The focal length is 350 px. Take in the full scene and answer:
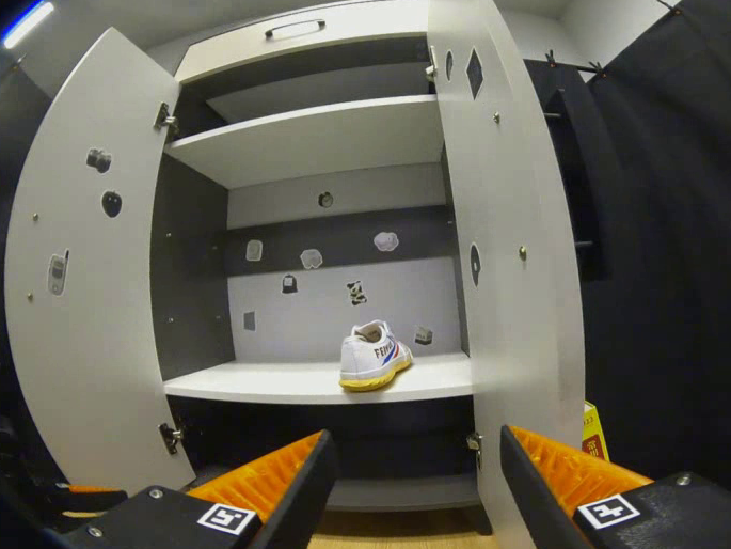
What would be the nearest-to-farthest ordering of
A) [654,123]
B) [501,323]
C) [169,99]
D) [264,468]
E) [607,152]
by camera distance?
[264,468] → [501,323] → [169,99] → [654,123] → [607,152]

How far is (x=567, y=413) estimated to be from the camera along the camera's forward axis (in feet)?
0.43

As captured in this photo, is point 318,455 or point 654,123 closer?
point 318,455

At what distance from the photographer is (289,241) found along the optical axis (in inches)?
28.97

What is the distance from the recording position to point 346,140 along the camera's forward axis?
0.57m

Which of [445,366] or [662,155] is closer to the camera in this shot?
[445,366]

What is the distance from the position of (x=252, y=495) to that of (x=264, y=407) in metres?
0.67

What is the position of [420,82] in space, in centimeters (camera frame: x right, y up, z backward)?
(10.0, 44.8, -59.0)

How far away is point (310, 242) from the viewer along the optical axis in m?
0.73

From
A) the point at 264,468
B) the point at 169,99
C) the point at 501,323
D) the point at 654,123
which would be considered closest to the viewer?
the point at 264,468

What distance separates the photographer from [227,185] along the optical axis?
28.53 inches

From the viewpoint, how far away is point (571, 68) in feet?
2.75

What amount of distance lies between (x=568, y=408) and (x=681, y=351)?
2.774 ft

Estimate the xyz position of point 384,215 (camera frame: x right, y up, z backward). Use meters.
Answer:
(0.039, 0.143, -0.713)

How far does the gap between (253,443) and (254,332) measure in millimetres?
277

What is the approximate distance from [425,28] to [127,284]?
2.129 feet

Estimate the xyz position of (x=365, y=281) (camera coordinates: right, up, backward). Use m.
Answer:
(0.000, -0.016, -0.707)

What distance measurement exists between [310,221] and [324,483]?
663mm

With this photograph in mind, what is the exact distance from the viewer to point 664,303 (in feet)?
2.10

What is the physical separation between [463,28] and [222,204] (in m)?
0.67

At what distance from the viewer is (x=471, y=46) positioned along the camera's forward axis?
7.99 inches

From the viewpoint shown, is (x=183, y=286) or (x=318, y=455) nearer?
(x=318, y=455)

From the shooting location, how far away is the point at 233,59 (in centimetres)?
46.9
